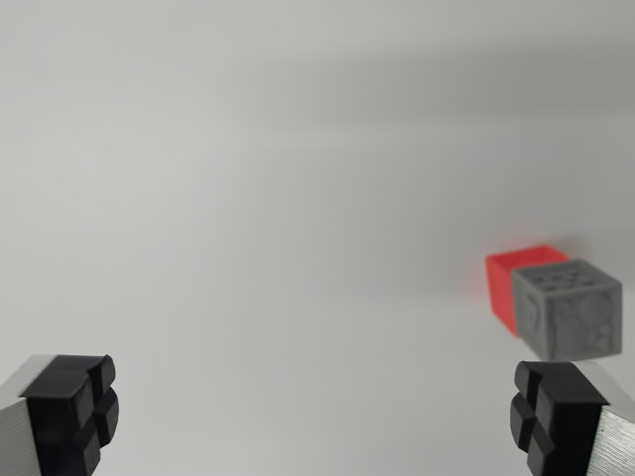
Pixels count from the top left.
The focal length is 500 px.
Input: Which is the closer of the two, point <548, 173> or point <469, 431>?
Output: Point <548, 173>.
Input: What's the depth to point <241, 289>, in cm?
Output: 44.2 cm.
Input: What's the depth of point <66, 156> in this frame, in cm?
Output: 40.9 cm.
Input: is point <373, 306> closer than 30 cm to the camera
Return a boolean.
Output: False
